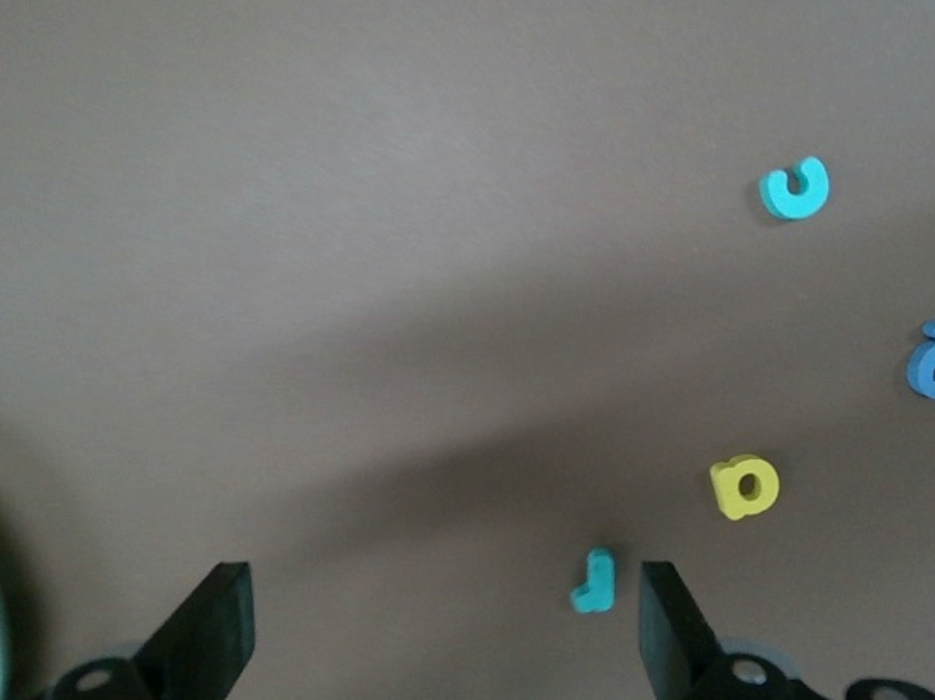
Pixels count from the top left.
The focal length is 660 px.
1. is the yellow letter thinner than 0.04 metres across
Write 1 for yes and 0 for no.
1
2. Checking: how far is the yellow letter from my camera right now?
0.27 metres.
